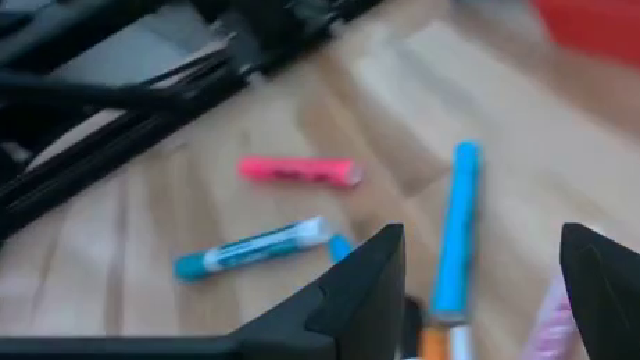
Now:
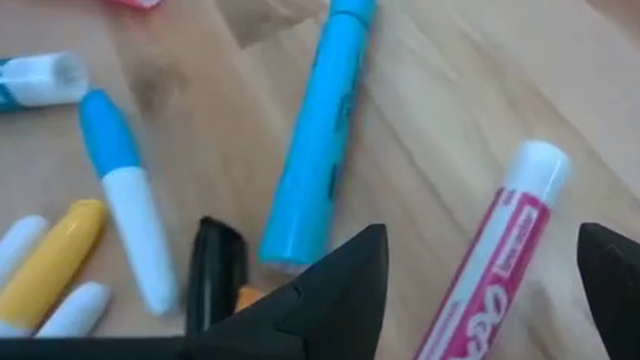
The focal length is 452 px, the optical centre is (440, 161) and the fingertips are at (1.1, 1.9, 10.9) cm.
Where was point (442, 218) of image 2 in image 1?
[532, 280]
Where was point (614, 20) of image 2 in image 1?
[633, 144]
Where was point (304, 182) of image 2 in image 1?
[451, 265]
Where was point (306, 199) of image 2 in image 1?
[453, 271]
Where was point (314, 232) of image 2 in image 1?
[458, 290]
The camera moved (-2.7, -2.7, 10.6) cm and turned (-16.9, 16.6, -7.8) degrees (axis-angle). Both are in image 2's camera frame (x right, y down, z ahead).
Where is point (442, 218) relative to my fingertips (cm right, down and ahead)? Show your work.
In image 1: (532, 280)
Lens distortion: small
Without the rotation = (532, 280) rotated by (16.9, -16.6, 7.8) degrees = (391, 145)
Parallax in y = 145 - 218 = -73 px
Pixels from centre = 145 - 161 = -16 px
Depth = (focal length * move down - pixels from centre * move ahead) / parallax = (452 * (-2.7) - (-16) * 10.6) / (-73) = (-1220.4 - (-169.6)) / (-73) = -1050.8 / (-73) = 14.4 cm
Right of the camera = (x - centre x) * depth / focal length = (442 - 440) * 14.4 / 452 = 0.1 cm
Down from the camera = (y - centre y) * depth / focal length = (218 - 161) * 14.4 / 452 = 1.8 cm
Offset = (right, down, depth) - fingertips = (0.1, 1.8, 14.4) - (1.1, 1.9, 10.9) = (-1.0, -0.1, 3.5) cm
Is that point where the fingertips would close? no
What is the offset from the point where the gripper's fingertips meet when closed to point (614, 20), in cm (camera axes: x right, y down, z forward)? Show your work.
In image 1: (633, 144)
Lens distortion: small
Without the rotation = (633, 144) rotated by (16.9, -16.6, 7.8) degrees = (506, 29)
Parallax in x = 506 - 614 = -108 px
Pixels from centre = 506 - 440 = 66 px
Depth = (focal length * move right - pixels from centre * move ahead) / parallax = (452 * (-2.7) - 66 * 10.6) / (-108) = (-1220.4 - 699.6) / (-108) = -1920 / (-108) = 17.8 cm
Right of the camera = (x - centre x) * depth / focal length = (614 - 440) * 17.8 / 452 = 6.9 cm
Down from the camera = (y - centre y) * depth / focal length = (20 - 161) * 17.8 / 452 = -5.6 cm
Offset = (right, down, depth) - fingertips = (6.9, -5.6, 17.8) - (1.1, 1.9, 10.9) = (5.8, -7.5, 6.9) cm
Is that point where the fingertips would close? no
